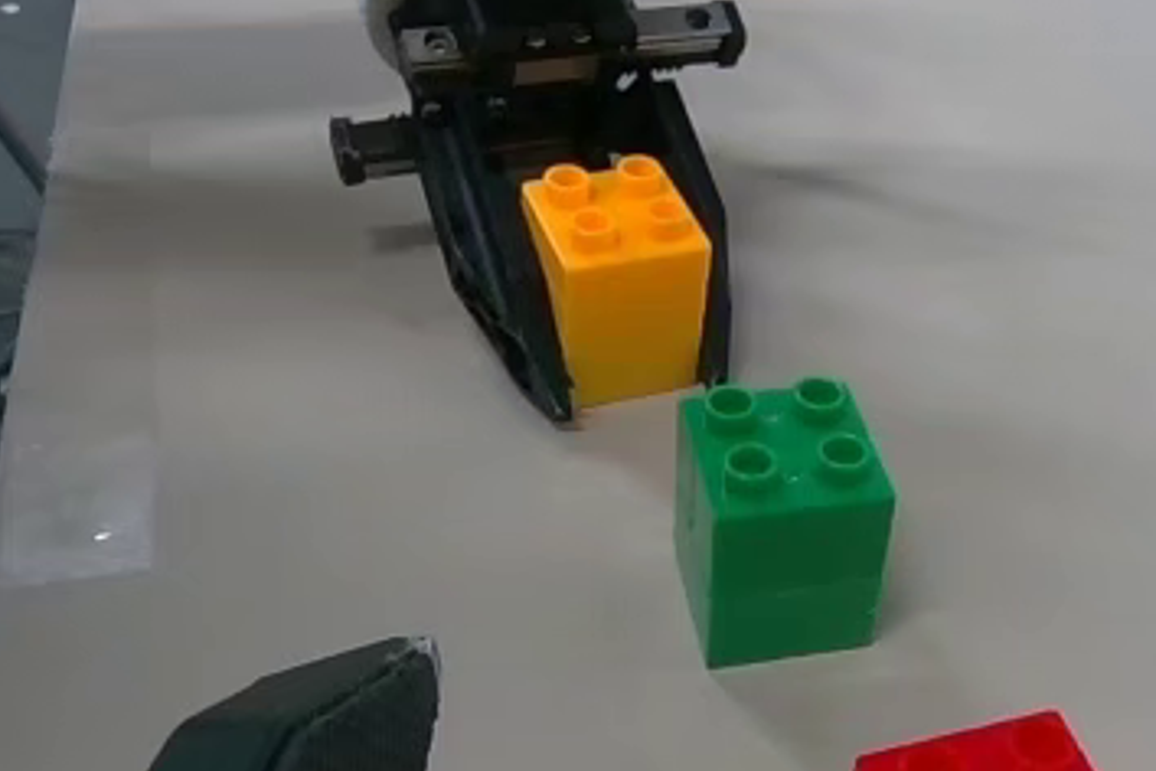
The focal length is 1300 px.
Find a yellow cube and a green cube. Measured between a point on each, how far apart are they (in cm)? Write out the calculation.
Yellow cube: at (622, 243), depth ≈ 25.2 cm
Green cube: at (782, 478), depth ≈ 20.6 cm
Gap in the image plane ≈ 5.7 cm
Depth gap = 25.2 − 20.6 = 4.6 cm
Distance = √(gap in the image plane² + depth gap²) = √(5.7² + 4.6²) = 7.3 cm
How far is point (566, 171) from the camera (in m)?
0.263
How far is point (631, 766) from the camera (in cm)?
20.6
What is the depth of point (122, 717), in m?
0.208
